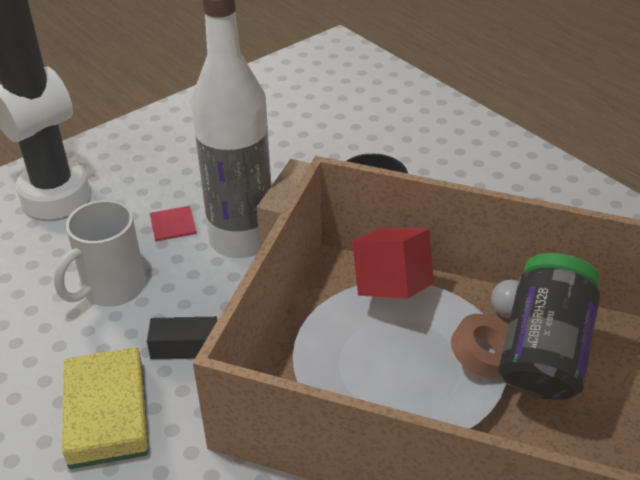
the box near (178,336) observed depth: 86.2 centimeters
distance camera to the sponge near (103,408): 79.9 centimeters
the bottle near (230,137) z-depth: 87.6 centimeters
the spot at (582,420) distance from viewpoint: 81.2 centimeters
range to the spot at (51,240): 101.3 centimeters
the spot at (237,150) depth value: 88.8 centimeters
